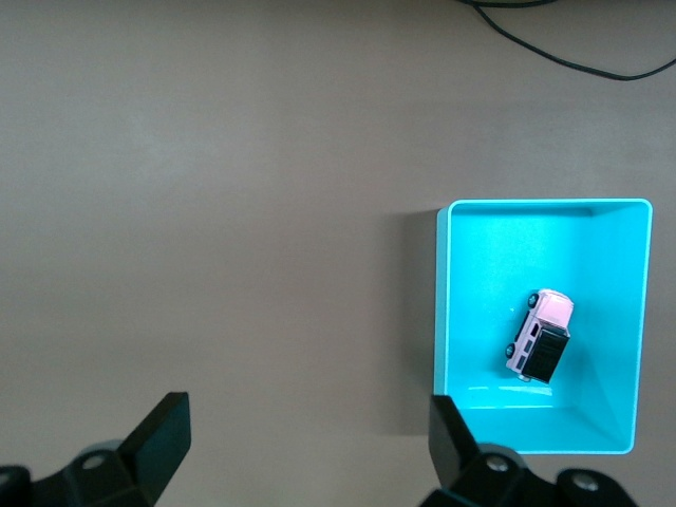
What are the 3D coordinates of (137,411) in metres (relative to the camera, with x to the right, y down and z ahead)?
(-0.290, 0.223, 0.579)

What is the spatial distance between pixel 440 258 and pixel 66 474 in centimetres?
44.2

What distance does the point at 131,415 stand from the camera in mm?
580

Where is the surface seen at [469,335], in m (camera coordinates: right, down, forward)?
(0.176, 0.110, 0.557)

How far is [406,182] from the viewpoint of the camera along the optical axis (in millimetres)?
528

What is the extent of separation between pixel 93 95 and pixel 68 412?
44.1 cm

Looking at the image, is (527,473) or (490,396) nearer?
(527,473)

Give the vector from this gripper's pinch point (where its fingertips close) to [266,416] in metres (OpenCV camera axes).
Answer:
(-0.094, 0.169, 0.414)

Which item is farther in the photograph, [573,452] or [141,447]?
[573,452]

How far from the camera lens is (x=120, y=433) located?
0.583 meters

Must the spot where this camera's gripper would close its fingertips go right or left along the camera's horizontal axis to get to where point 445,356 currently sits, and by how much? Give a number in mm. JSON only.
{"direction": "right", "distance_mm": 129}

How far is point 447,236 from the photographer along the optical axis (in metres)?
0.441

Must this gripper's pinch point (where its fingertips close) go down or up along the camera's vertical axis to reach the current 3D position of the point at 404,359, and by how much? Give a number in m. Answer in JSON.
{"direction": "down", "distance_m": 0.085}

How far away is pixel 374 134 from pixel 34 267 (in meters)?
0.494

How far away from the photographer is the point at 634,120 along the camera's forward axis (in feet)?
1.703

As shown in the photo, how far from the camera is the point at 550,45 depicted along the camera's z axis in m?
0.509

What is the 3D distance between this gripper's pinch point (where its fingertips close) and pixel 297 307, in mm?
394

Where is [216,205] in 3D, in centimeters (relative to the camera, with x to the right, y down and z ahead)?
(-16.4, -6.5, 53.7)

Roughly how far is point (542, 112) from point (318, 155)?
291 millimetres

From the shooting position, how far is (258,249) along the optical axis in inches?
21.41

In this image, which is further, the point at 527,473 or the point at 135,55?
the point at 135,55

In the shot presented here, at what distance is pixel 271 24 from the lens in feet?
1.667

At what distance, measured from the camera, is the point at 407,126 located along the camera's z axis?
0.519 meters

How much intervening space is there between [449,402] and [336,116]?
17.44 inches

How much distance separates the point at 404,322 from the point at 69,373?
1.566 ft
